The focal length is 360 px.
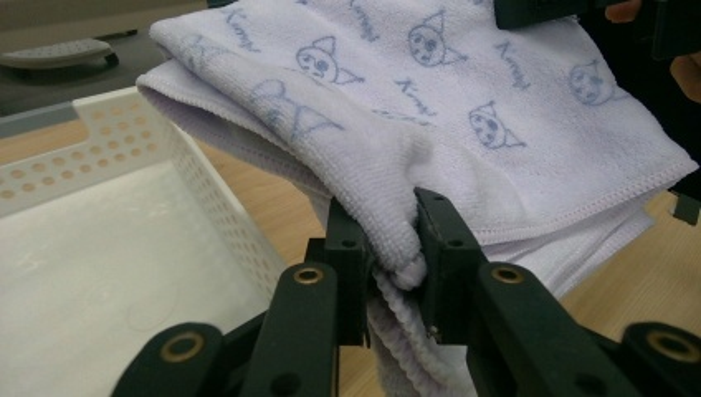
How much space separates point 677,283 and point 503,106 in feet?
0.92

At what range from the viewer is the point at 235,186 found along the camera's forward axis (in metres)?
0.37

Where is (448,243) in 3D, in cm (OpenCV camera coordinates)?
(2.2, 1.0, 8.2)

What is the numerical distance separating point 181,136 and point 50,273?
0.15 meters

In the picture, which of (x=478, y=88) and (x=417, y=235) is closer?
(x=417, y=235)

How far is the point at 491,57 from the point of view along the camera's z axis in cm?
18.5

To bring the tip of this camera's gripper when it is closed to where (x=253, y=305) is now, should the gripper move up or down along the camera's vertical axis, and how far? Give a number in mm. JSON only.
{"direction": "down", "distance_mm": 75}

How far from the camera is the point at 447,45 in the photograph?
0.598ft

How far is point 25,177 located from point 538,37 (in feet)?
1.34

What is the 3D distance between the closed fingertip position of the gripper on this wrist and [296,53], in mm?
88

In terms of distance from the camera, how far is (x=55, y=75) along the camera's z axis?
1516 millimetres

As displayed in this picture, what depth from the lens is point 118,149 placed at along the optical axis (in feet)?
1.14

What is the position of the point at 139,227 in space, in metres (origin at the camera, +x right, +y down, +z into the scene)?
(-0.191, 0.026, 0.322)

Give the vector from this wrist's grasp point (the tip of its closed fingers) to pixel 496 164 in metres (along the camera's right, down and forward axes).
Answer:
(0.058, -0.023, 0.052)

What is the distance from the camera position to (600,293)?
30.5 centimetres

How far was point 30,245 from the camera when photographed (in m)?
0.30

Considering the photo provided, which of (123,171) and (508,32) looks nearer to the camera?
(508,32)

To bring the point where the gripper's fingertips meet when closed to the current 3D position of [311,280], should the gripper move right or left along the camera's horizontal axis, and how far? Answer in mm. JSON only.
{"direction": "left", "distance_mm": 17}

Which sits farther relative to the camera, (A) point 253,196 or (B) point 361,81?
(A) point 253,196

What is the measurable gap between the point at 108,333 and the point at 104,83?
1.61m

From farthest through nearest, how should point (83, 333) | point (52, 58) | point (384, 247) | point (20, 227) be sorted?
1. point (52, 58)
2. point (20, 227)
3. point (83, 333)
4. point (384, 247)

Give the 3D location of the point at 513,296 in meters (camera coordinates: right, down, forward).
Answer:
(0.030, 0.018, 0.066)

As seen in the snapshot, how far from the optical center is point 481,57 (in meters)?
0.18

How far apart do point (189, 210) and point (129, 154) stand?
8.9cm

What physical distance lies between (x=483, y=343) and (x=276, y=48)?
0.13 meters

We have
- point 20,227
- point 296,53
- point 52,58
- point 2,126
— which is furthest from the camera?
point 52,58

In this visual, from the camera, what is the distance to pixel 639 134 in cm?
17.0
